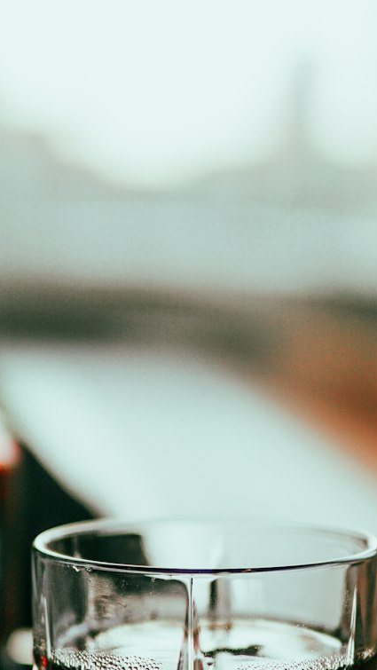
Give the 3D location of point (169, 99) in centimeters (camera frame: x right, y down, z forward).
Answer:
(-6, -77, 463)

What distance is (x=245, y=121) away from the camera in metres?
4.34

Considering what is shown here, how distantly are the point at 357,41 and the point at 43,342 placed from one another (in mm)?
1670

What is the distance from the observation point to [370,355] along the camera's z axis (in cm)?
288

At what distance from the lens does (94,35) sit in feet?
16.6

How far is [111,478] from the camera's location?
100cm

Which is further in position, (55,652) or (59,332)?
(59,332)

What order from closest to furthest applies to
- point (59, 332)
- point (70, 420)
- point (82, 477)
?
point (82, 477) < point (70, 420) < point (59, 332)

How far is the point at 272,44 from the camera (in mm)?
4646

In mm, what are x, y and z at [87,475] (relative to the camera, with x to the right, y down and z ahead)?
(-75, 104, 1010)

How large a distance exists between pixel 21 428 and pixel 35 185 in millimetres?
3885

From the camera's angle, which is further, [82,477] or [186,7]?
[186,7]

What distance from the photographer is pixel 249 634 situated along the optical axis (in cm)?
33

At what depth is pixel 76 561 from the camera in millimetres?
314

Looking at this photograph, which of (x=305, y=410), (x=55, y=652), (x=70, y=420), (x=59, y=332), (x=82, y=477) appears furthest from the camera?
(x=59, y=332)

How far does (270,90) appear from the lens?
14.0 feet

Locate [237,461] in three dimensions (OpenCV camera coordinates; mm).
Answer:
(51, 134, 1440)

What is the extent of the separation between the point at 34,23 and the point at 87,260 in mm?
884

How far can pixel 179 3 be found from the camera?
4.80 metres

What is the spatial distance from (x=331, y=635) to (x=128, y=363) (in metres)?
2.27

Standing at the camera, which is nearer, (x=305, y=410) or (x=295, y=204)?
(x=305, y=410)

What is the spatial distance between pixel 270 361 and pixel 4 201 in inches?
73.0

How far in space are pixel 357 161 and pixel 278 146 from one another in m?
0.29
